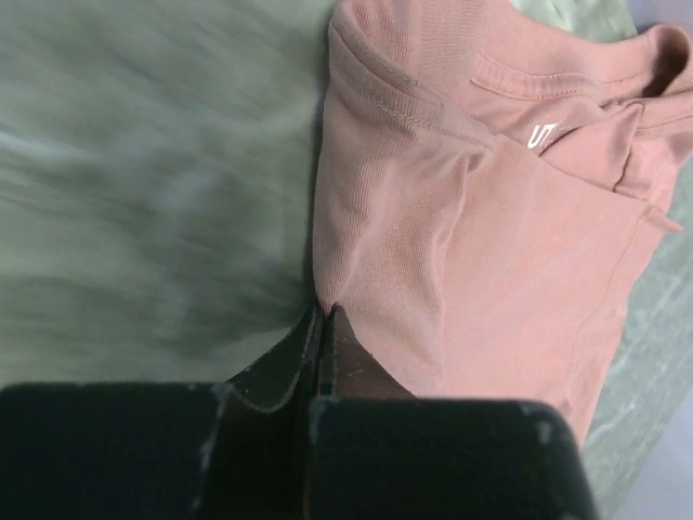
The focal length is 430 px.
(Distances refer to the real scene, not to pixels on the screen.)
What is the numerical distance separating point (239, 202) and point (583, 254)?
20.5 centimetres

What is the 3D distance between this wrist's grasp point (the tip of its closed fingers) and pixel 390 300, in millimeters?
24

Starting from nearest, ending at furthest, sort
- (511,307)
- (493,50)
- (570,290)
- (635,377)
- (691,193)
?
(493,50) → (511,307) → (570,290) → (691,193) → (635,377)

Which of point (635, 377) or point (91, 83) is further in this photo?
point (635, 377)

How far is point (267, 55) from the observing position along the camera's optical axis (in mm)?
111

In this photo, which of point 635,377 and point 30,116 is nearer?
point 30,116

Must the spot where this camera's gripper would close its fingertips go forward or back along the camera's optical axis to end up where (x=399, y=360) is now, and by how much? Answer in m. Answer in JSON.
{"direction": "forward", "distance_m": 0.023}

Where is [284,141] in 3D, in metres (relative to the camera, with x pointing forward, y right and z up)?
(0.122, -0.018, 0.035)

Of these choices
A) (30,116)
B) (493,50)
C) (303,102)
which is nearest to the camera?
(30,116)

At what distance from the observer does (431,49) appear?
13.5 cm

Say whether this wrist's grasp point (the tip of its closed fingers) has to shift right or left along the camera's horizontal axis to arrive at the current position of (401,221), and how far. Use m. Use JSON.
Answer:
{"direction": "right", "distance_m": 0.026}

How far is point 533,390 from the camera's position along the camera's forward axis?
269 millimetres

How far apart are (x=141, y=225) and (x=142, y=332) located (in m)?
0.03

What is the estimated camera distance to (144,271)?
0.372 ft

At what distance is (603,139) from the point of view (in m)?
0.21

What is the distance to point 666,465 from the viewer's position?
63.5 centimetres

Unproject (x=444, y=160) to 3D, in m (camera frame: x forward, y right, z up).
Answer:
(0.146, 0.034, 0.035)

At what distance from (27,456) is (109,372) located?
0.324 feet

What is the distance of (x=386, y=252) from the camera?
149 mm

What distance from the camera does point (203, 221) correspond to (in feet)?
0.39

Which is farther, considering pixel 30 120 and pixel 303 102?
pixel 303 102

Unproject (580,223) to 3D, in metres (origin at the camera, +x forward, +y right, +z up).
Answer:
(0.227, 0.127, 0.021)

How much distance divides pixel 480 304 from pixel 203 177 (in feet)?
0.47

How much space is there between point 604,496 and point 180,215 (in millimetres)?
677

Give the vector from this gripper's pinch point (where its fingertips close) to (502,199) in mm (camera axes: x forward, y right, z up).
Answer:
(31, 73, 45)

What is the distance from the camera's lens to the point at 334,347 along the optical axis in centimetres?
10.1
